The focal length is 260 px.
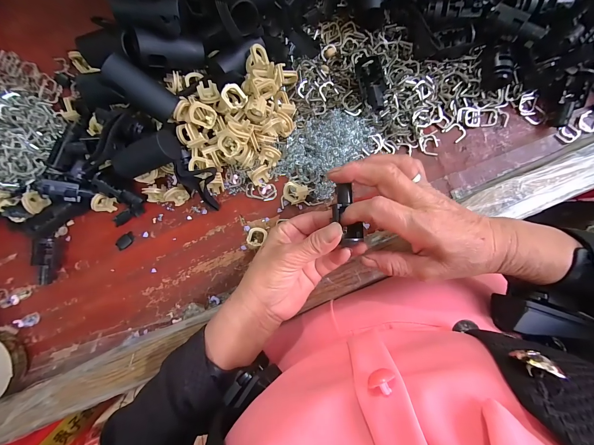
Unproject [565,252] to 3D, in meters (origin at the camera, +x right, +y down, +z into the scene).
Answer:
(0.194, 0.022, 0.190)

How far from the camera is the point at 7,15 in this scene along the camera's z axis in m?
0.335

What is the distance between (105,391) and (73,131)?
0.951 ft

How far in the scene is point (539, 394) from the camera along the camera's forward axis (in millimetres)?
115

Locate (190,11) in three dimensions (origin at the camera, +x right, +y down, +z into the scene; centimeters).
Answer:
(-10.7, -21.2, 26.4)

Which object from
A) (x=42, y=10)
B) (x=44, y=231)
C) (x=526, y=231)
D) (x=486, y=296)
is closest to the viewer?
(x=526, y=231)

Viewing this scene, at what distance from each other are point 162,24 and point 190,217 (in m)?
0.191

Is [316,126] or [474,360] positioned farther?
[316,126]

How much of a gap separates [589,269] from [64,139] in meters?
0.484

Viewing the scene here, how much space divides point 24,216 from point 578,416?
0.474 metres

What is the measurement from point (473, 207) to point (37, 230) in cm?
48.0

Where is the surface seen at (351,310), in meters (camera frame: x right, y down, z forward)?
(0.051, 0.083, 0.250)

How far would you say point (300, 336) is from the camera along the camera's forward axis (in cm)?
25.7

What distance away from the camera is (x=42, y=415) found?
0.965 feet

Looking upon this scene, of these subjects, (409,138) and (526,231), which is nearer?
(526,231)

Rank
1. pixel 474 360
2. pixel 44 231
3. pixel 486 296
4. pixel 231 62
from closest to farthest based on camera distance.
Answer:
pixel 474 360, pixel 486 296, pixel 231 62, pixel 44 231

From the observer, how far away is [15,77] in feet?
1.073

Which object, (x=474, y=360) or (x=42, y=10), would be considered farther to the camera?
(x=42, y=10)

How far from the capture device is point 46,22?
335 mm

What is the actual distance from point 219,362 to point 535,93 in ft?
1.360

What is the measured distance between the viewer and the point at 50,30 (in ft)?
1.094

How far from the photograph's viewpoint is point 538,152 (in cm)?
28.5

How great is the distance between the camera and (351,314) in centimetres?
24.5
